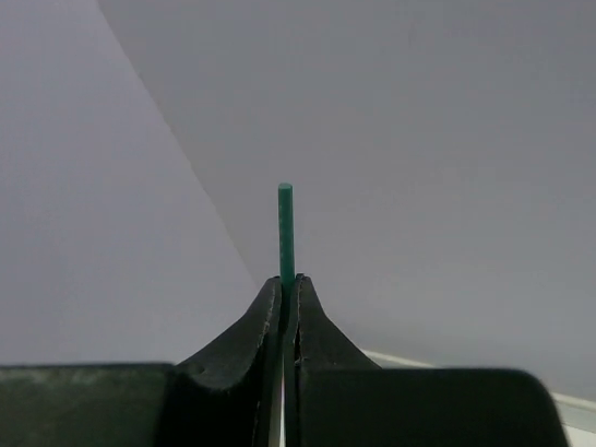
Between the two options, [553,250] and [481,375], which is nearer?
[481,375]

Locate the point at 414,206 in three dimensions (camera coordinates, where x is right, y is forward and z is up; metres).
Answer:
(0.103, 0.383, 0.015)

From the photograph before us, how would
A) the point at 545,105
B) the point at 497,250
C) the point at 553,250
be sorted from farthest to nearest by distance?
the point at 497,250 → the point at 553,250 → the point at 545,105

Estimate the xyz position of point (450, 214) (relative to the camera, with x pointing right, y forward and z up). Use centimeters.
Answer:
(12.9, 36.4, 0.7)

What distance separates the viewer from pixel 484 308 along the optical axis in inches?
15.66

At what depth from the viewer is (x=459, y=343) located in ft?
1.464

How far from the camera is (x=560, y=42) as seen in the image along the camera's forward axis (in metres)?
0.249

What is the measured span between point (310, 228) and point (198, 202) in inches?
6.62

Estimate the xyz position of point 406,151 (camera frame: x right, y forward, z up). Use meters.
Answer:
(0.090, 0.356, 0.059)

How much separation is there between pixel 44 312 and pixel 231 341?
43.4 cm

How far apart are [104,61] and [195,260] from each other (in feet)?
0.842

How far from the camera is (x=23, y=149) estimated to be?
0.430 m

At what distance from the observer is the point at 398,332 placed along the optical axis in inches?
19.66

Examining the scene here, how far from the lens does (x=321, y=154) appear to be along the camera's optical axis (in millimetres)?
417

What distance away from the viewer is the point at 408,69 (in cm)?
31.5

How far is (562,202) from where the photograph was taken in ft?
0.982

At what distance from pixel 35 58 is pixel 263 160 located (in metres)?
0.249

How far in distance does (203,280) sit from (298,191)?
7.82 inches

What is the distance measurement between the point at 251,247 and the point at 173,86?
227 millimetres

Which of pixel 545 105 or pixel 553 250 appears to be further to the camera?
pixel 553 250

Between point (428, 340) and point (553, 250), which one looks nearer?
point (553, 250)

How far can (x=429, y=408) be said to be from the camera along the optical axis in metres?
0.031

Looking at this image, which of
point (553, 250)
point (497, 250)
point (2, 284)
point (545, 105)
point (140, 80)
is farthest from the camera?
point (140, 80)
